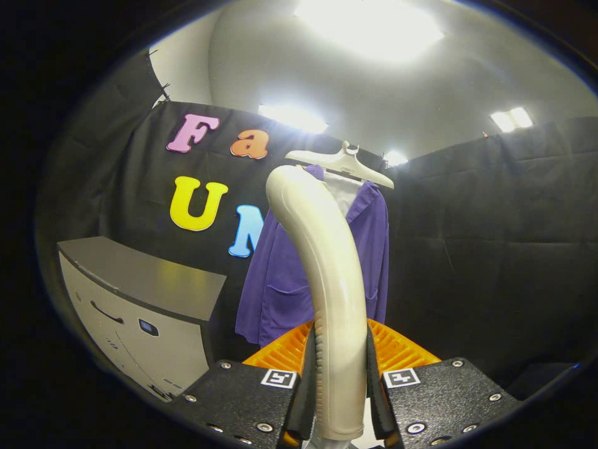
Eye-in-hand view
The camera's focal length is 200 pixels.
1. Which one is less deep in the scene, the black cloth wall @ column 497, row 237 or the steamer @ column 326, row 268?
steamer
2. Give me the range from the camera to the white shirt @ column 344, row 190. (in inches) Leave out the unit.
23.9
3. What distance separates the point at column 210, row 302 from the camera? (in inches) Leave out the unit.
15.1
